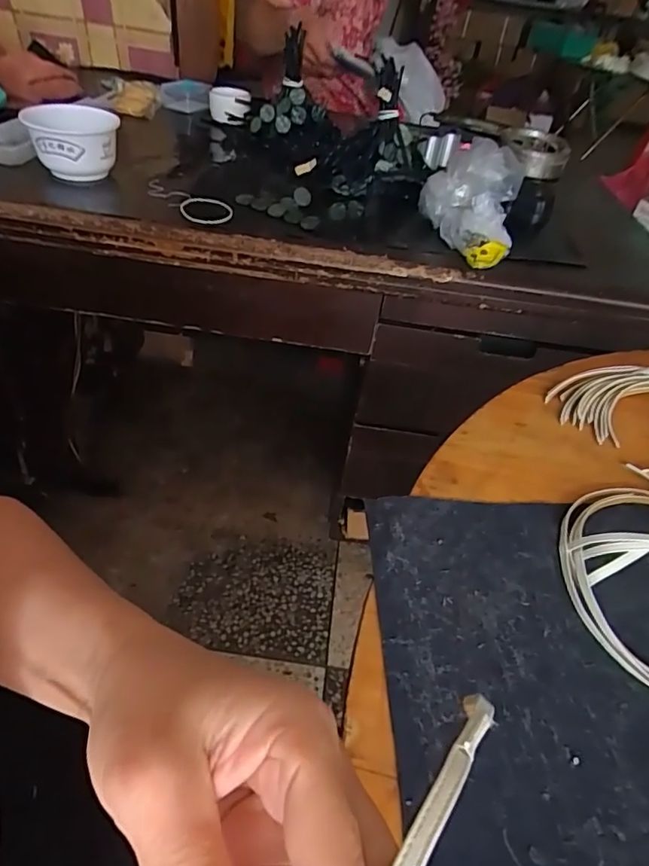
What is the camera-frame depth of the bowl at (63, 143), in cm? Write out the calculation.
Edges: (18, 120), (120, 120)
Actual size parallel to the image plane: about 13.4 cm
Size in pixels = 120 - 18 = 102 px
Focal length: about 520 px
Distance = focal length * actual size / size in pixels = 520 * 13.4 / 102 = 68.3 cm
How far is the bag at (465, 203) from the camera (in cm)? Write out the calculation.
Edges: (521, 162), (444, 241)
Actual size parallel to the image plane: about 14.5 cm
Size in pixels = sqrt((521 - 444)^2 + (241 - 162)^2) = 110 px
Distance = focal length * actual size / size in pixels = 520 * 14.5 / 110 = 68.5 cm
